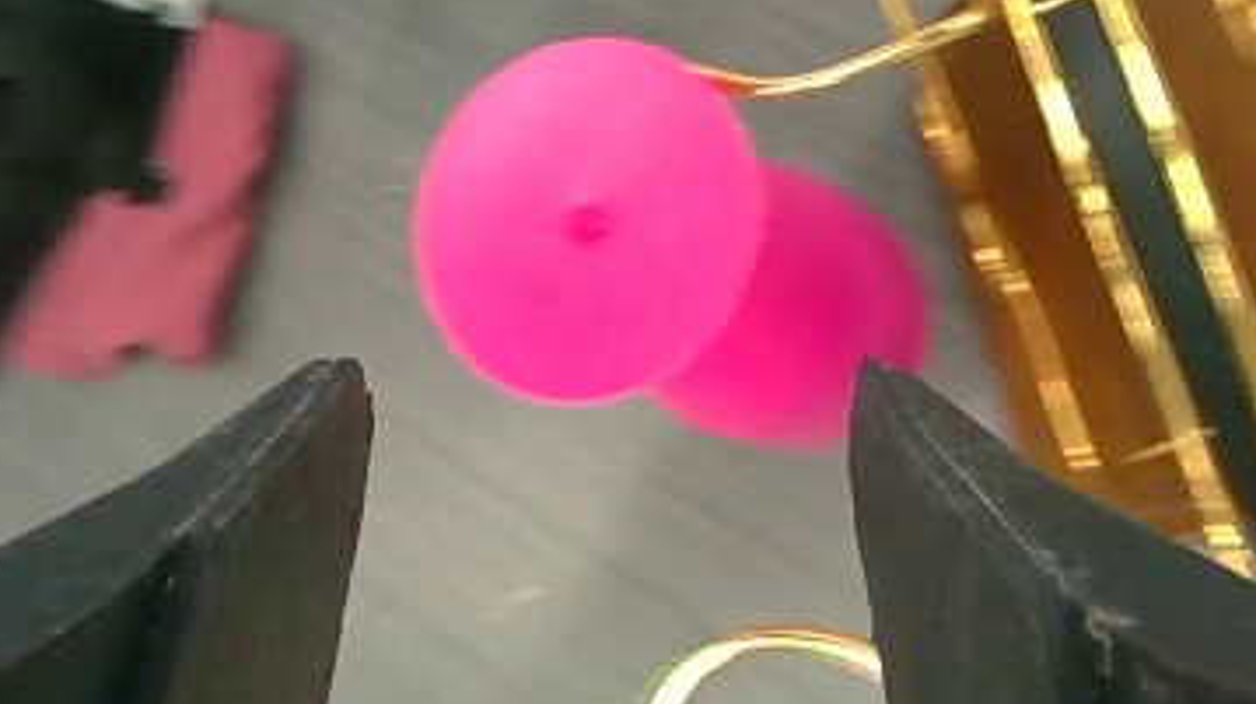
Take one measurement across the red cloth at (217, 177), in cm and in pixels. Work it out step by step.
True span ≈ 18.0 cm
Opposite edges: (85, 377), (290, 67)
Apparent span = √((290 − 85)² + (377 − 67)²) = 372 px
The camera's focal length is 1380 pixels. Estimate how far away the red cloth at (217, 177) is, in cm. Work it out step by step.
Depth = focal length × true span / apparent span = 1380 × 18.0 / 372 = 66.8 cm
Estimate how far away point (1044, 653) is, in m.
0.082
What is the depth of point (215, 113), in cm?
65.4
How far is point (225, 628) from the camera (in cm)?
9.7
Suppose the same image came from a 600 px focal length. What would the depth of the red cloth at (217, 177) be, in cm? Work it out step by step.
Depth = focal length × true span / apparent span = 600 × 18.0 / 372 = 29.0 cm
